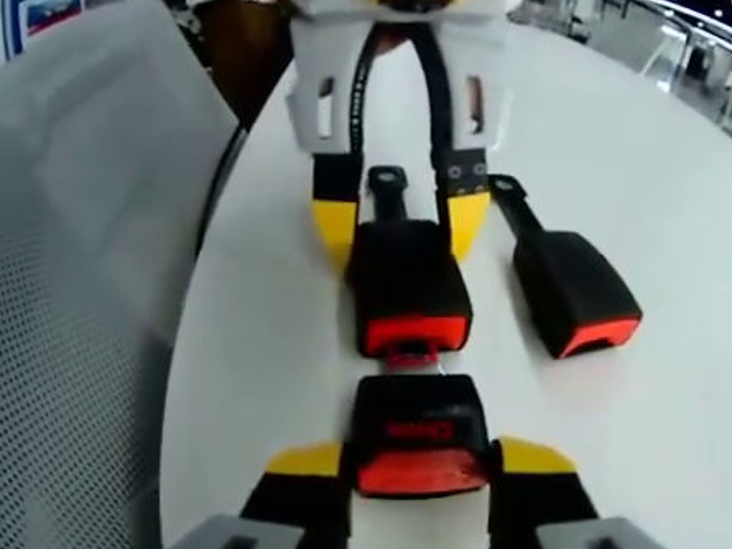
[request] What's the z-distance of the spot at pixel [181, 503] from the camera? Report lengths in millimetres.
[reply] 110
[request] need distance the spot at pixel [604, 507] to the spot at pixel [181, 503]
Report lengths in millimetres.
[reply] 183
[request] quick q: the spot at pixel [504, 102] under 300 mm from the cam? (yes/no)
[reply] yes
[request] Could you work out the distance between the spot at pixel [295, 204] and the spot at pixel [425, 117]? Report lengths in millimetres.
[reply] 186
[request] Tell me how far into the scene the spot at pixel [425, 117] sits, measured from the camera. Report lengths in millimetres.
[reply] 333
